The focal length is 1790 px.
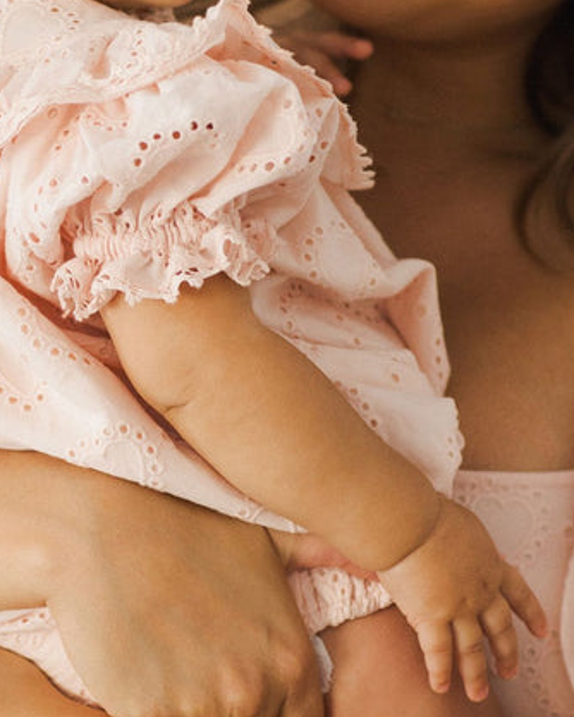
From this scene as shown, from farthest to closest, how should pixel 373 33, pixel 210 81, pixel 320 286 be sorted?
1. pixel 373 33
2. pixel 320 286
3. pixel 210 81

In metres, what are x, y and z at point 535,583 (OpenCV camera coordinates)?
(0.20, 0.18, 1.47)

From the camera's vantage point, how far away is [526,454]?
1492 millimetres

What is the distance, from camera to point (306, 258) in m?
1.25

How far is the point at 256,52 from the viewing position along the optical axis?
3.88 feet

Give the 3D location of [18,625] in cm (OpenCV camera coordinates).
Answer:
(-19, 19, 128)

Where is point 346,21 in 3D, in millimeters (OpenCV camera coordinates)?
(54, -305, 1610)

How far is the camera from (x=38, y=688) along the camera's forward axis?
49.8 inches

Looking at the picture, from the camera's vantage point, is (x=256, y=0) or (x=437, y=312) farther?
(x=256, y=0)

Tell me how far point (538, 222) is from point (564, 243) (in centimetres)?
4

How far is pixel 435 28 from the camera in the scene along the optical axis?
64.3 inches

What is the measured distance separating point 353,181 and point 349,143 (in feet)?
0.12

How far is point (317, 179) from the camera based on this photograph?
1217 millimetres

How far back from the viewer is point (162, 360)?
1.14m

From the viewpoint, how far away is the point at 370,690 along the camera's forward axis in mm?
1306

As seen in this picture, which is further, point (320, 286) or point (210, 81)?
point (320, 286)

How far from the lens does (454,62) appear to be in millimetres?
1741

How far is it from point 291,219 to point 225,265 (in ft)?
0.47

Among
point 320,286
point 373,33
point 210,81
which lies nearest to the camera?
point 210,81

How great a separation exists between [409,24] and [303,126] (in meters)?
0.53

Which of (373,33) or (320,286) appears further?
(373,33)

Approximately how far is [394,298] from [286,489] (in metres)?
0.26

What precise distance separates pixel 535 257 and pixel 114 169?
0.62 metres
